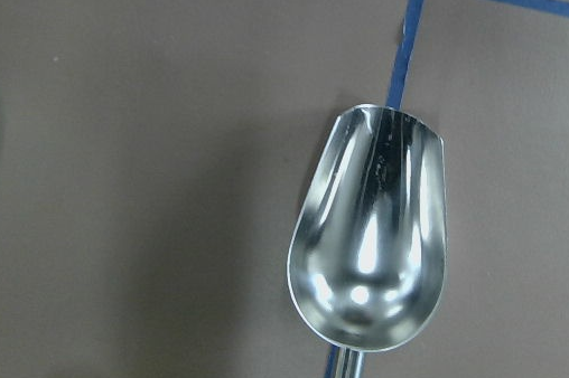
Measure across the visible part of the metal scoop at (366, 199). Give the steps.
True span ≈ 15.1 cm
Endpoints: (366, 105), (366, 351)
Span in pixels = 351 − 105 = 246 px
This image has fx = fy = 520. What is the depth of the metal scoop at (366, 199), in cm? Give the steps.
Distance = focal length × true span ÷ span in pixels = 520 × 15.1 ÷ 246 = 31.9 cm
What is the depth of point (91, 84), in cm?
34.2
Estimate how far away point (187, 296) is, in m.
0.35
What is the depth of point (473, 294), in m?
0.36
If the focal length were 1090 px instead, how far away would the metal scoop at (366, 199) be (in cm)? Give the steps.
Distance = focal length × true span ÷ span in pixels = 1090 × 15.1 ÷ 246 = 66.9 cm
